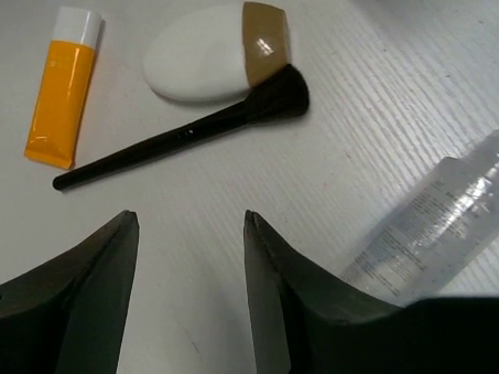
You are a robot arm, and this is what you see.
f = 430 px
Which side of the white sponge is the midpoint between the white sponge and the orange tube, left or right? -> left
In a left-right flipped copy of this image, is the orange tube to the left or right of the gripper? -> right
